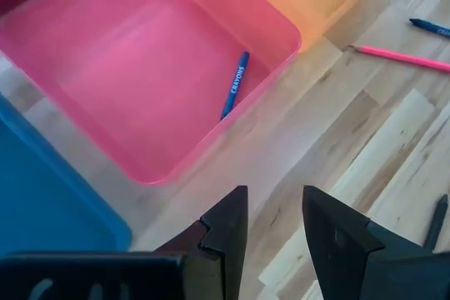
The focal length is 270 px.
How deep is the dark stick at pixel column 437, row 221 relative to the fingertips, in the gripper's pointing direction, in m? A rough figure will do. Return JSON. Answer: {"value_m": 0.14}
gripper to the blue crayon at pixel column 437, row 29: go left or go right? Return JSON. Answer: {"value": "right"}
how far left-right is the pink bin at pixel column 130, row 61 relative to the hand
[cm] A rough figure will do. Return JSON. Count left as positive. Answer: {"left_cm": 14}
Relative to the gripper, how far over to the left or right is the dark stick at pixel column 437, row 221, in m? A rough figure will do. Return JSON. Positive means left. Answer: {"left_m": -0.18}
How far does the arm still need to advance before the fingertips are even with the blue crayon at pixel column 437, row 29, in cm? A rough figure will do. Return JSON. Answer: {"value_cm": 27}
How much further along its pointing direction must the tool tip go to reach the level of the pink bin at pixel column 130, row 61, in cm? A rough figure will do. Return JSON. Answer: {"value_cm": 20}
